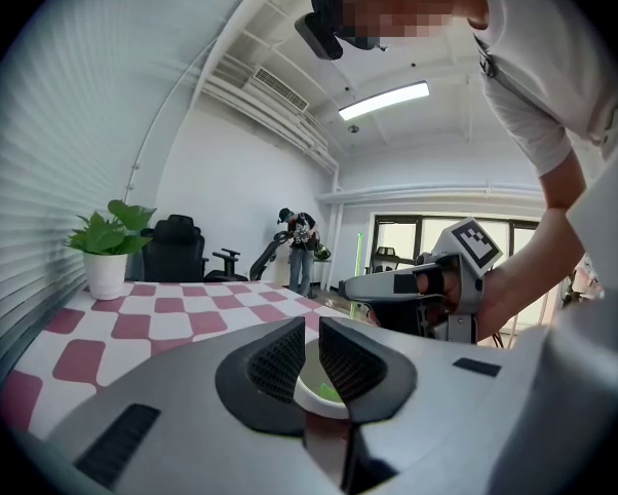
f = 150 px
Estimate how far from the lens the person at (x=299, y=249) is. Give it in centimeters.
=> That's 221.1 centimeters.
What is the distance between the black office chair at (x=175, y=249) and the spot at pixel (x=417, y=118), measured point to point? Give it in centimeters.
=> It's about 368.8 centimeters.
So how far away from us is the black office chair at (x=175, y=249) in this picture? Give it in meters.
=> Looks like 0.895 meters.
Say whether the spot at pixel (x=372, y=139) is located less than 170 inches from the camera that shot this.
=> Yes.
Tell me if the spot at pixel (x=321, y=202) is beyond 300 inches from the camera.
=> No.
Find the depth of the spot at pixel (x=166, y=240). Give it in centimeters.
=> It's roughly 85.2 centimeters from the lens.
